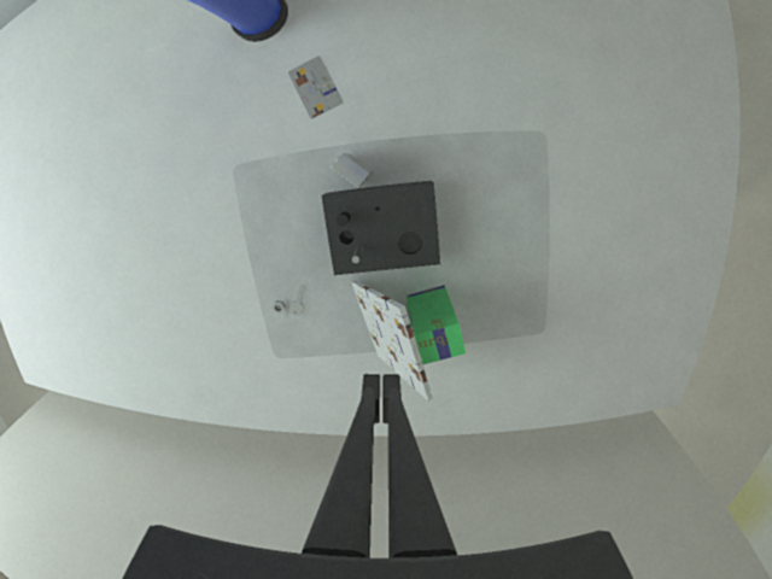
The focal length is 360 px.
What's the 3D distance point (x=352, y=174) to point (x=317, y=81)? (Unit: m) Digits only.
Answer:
0.173
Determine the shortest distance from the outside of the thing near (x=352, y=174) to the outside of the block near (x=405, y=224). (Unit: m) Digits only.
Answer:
0.006
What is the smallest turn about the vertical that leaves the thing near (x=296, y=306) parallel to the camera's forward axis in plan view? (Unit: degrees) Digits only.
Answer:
16
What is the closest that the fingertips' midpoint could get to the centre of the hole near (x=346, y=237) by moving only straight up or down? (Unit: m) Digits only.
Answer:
0.063
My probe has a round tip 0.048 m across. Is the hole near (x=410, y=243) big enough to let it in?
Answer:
no
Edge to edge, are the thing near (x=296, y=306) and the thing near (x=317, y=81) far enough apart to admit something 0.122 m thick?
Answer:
yes
